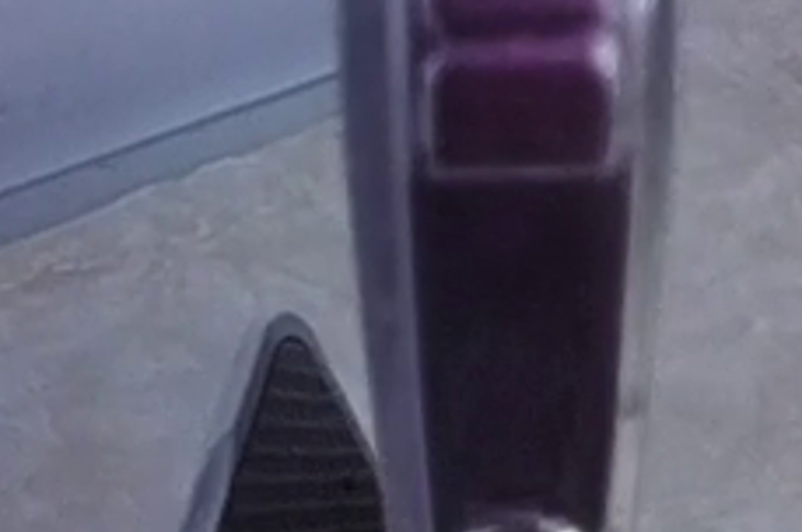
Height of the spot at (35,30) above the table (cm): 3.2
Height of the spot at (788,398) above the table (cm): 0.0
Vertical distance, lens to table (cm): 21.4
